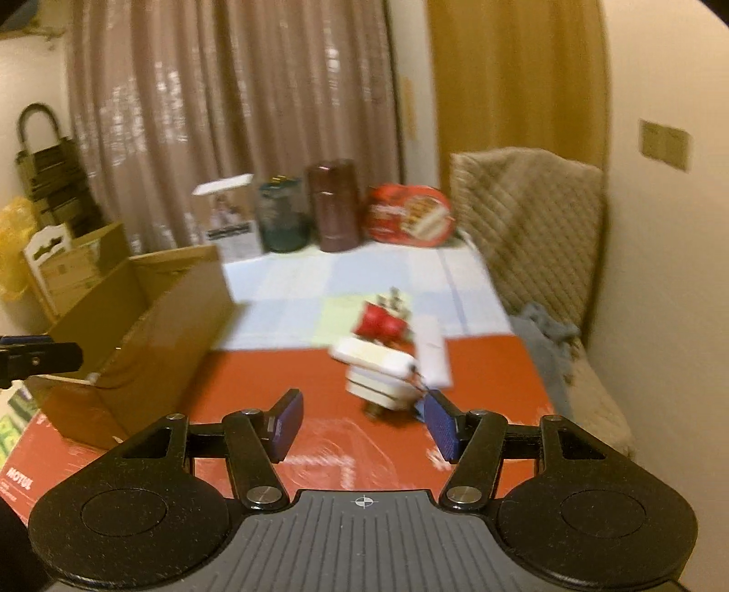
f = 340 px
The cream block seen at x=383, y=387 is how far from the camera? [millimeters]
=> Approximately 334 mm.
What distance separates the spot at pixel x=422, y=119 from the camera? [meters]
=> 0.843 m from the camera.
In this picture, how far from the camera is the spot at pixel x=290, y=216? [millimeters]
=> The spot at pixel x=290, y=216 sits about 737 mm away.
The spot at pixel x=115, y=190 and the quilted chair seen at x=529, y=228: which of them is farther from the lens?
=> The spot at pixel x=115, y=190.
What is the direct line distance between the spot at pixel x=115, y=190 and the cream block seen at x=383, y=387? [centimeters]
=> Just about 208.4 cm.
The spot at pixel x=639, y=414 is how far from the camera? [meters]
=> The depth is 0.662 m.
